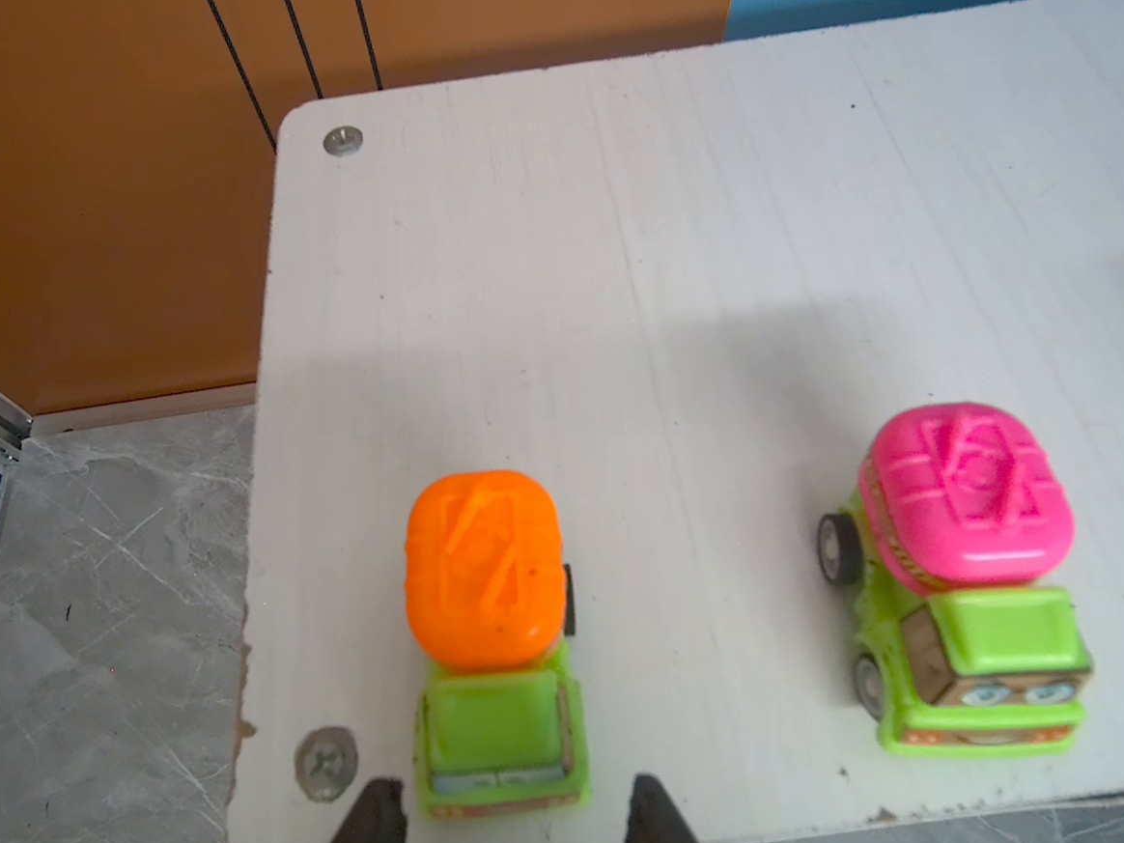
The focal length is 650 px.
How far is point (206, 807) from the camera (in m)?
0.440
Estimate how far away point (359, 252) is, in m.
0.176
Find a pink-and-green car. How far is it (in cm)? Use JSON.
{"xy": [949, 533], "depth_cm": 10.0}
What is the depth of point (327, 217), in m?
0.183
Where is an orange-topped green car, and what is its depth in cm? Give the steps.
Position in the image: (498, 750)
Opposite edges: (422, 648), (566, 639)
Size in the image = √((566 - 422)² + (648 - 639)²) = 144 px
Real size ≈ 2.2 cm
Depth = focal length · real size / size in the image = 650 · 2.2 / 144 = 9.9 cm
